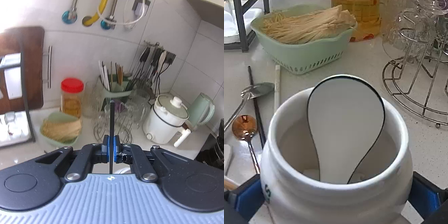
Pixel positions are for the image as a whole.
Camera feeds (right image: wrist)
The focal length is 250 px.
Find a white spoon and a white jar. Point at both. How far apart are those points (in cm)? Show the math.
White spoon: at (346, 125), depth ≈ 11.9 cm
White jar: at (336, 212), depth ≈ 9.1 cm
Difference in the image plane ≈ 3.3 cm
Depth difference = 11.9 - 9.1 = 2.8 cm
Straight-line distance = √(difference in the image plane² + depth difference²) = √(3.3² + 2.8²) = 4.3 cm
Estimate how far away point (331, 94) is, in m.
0.12
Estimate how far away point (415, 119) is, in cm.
30.0
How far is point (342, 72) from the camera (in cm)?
36.5
